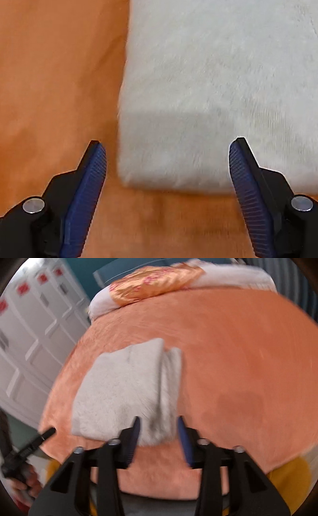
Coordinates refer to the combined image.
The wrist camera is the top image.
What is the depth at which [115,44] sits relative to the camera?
0.267 m

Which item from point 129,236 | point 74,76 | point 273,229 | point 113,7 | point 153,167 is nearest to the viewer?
point 273,229

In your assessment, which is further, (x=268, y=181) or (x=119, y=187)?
(x=119, y=187)

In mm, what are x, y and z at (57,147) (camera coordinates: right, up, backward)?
(-77, -16, -218)

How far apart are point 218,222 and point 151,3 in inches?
7.17

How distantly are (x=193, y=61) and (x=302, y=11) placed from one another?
0.157 metres

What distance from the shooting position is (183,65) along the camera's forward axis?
0.190 meters

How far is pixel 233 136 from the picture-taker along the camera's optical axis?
192 millimetres

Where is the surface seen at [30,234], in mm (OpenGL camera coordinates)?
(-34, -29, -70)

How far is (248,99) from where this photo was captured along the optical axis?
19.5 cm

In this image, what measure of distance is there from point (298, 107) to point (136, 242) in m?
0.153

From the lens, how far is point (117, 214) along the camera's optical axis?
21.0 centimetres

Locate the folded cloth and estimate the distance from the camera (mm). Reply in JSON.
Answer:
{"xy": [244, 67], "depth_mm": 199}

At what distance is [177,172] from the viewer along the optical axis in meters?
0.183

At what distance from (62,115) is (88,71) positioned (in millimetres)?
48

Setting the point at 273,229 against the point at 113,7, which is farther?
the point at 113,7

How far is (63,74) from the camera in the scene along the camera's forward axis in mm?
243

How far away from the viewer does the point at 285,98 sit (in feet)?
0.660
